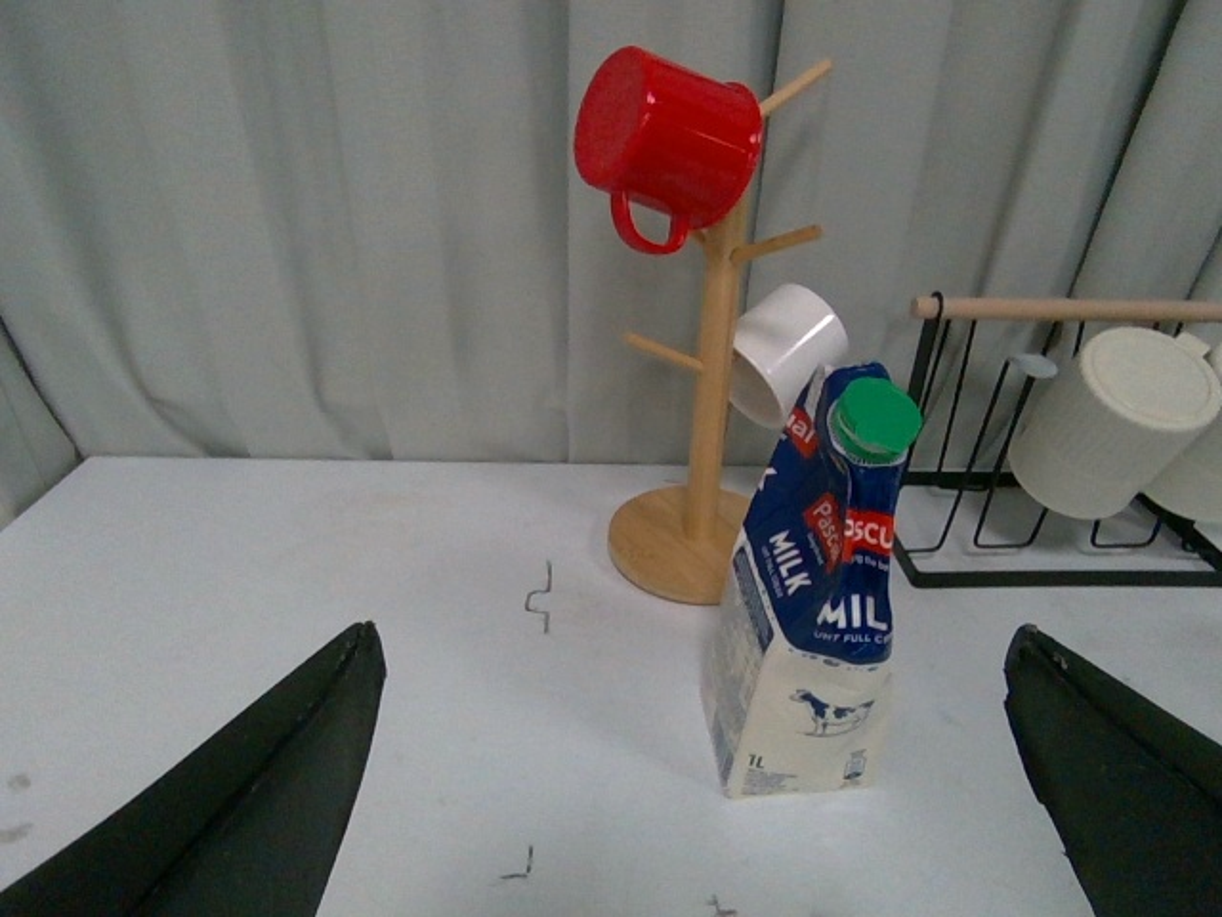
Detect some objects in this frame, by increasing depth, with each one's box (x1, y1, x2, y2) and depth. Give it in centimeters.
blue and white milk carton: [703, 363, 920, 797], 31.4 cm
red mug: [575, 46, 764, 254], 34.5 cm
white cup: [1010, 327, 1222, 520], 41.8 cm
white cup: [729, 285, 848, 430], 46.8 cm
white cup: [1144, 348, 1222, 522], 47.2 cm
gray curtain: [0, 0, 1222, 516], 49.9 cm
wooden mug tree: [609, 61, 831, 604], 52.7 cm
black wire dish rack: [894, 292, 1222, 588], 57.3 cm

